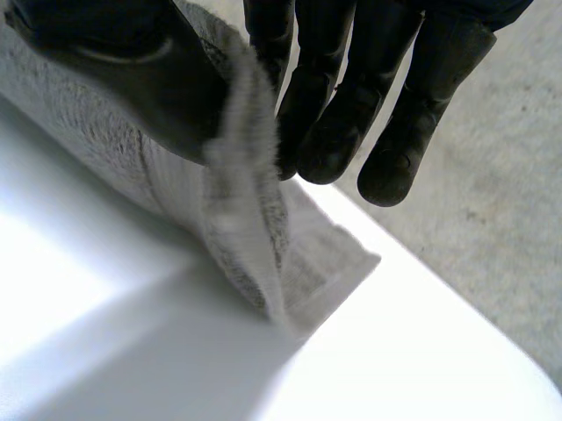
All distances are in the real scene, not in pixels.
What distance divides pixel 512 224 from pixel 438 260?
117 millimetres

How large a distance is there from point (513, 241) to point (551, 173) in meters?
0.108

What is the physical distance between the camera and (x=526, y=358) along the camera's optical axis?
512 mm

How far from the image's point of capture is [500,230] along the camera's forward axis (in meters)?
0.515

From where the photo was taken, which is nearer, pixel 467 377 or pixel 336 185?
pixel 467 377

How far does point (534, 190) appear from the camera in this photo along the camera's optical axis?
0.488 m

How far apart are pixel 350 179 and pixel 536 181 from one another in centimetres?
26.7

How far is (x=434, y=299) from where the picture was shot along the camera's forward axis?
1.626 ft

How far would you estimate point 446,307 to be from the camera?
496 mm

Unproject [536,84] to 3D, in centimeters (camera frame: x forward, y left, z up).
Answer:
(46.9, -35.5, 16.9)

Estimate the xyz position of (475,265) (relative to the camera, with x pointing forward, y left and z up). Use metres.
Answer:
(0.536, -0.308, -0.090)

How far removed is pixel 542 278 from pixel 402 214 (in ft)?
0.704

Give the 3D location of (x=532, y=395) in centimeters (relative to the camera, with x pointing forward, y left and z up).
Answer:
(42.5, -31.5, -23.2)

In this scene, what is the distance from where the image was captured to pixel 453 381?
0.371 metres

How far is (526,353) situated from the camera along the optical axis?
52.2 centimetres

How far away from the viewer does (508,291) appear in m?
0.522

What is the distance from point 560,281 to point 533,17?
1.203 ft

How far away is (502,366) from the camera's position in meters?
0.448

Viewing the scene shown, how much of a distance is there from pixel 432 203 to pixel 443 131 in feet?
0.374

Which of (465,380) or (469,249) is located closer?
(465,380)
